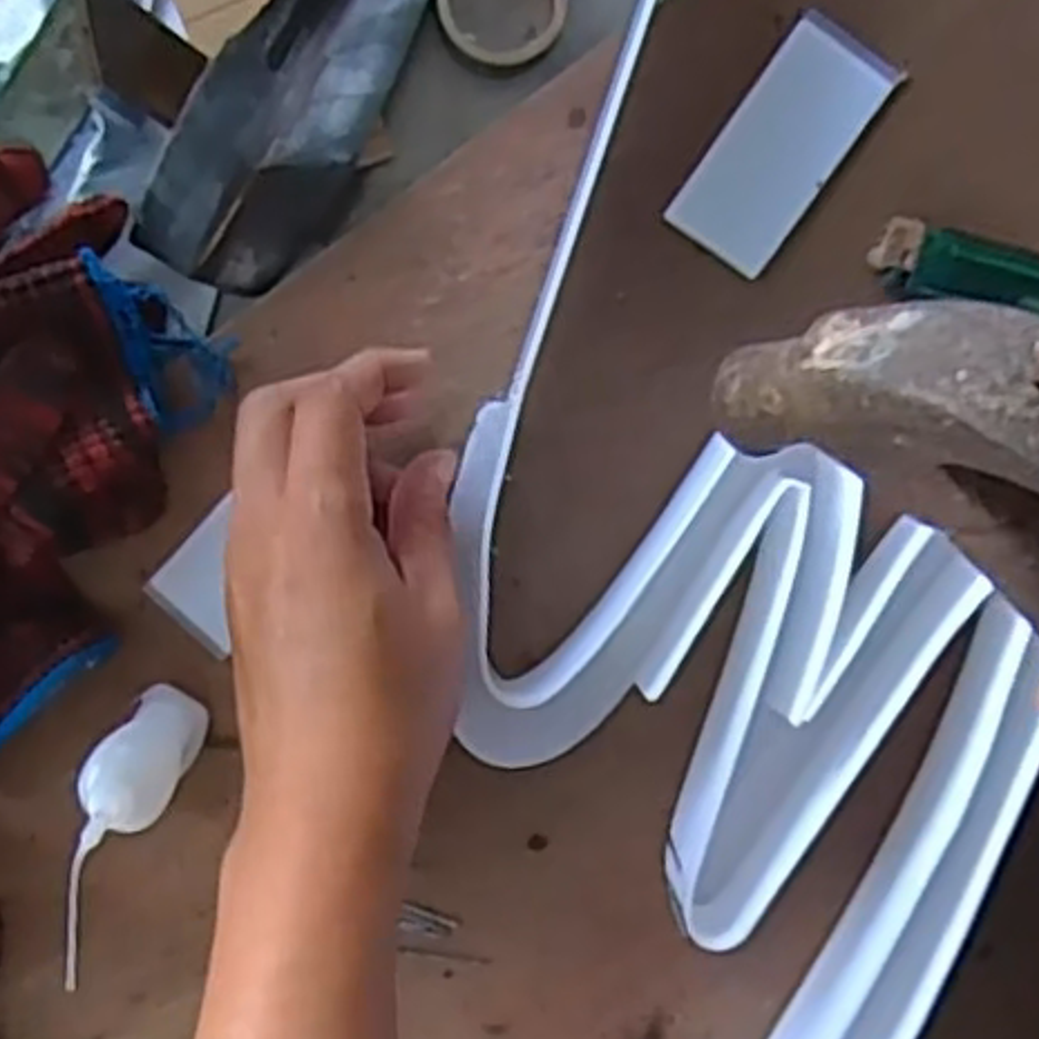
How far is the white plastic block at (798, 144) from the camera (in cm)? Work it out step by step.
Opposite edges: (858, 41), (705, 251)
Actual span ≈ 8.7 cm
Apparent span = √((858 − 705)² + (251 − 41)²) = 260 px
Focal length ≈ 1300 px
Depth = focal length × actual span ÷ apparent span = 1300 × 8.7 ÷ 260 = 43.5 cm
